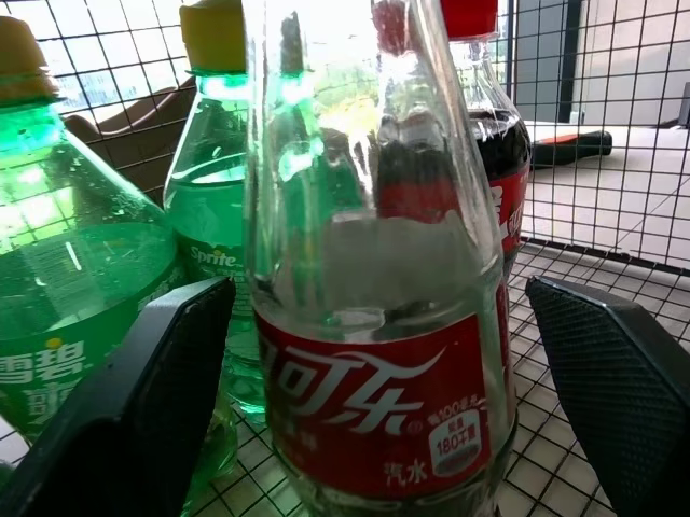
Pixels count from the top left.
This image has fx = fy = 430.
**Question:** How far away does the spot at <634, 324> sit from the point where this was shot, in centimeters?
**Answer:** Around 6.8 cm

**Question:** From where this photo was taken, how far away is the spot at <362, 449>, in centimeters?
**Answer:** Around 7.2 cm

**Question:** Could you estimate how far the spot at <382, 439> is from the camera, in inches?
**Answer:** Around 2.8 in

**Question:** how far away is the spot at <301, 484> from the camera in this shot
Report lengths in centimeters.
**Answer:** Around 8.2 cm

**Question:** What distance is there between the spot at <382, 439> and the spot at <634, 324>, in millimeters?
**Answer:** Around 45 mm

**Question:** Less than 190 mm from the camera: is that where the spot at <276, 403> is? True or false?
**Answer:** True

